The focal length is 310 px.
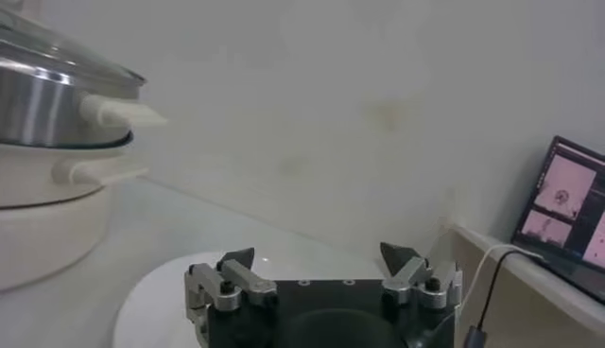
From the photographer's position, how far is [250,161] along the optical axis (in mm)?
662

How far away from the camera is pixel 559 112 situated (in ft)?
2.237

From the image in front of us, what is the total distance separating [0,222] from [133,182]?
1.252ft

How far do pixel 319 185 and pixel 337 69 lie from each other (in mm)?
245

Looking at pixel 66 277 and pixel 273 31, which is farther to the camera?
pixel 273 31

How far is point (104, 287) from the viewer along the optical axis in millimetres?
341

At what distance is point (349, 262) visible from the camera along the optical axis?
25.72 inches

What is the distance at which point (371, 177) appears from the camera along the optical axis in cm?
68.4

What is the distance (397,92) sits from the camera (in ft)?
2.138

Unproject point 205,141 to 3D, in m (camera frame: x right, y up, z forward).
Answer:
(-0.207, 0.080, 0.650)

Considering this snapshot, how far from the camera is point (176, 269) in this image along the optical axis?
378mm

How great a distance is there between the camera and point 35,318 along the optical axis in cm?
27.8

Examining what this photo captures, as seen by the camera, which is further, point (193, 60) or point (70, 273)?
point (193, 60)

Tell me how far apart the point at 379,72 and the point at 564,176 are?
0.458 metres

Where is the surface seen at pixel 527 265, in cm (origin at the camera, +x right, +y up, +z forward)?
(38.1, -14.7, 52.9)

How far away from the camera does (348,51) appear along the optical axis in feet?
2.068

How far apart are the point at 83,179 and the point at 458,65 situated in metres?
0.681

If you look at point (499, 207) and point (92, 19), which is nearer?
point (92, 19)

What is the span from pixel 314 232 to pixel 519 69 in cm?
56.2

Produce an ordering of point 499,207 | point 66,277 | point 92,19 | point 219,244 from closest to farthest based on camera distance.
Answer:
point 66,277 < point 219,244 < point 92,19 < point 499,207

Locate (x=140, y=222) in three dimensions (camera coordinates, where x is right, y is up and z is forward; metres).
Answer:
(-0.262, -0.068, 0.493)

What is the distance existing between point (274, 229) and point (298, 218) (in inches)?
2.31

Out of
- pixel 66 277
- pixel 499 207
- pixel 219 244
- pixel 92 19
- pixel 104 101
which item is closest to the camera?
pixel 104 101
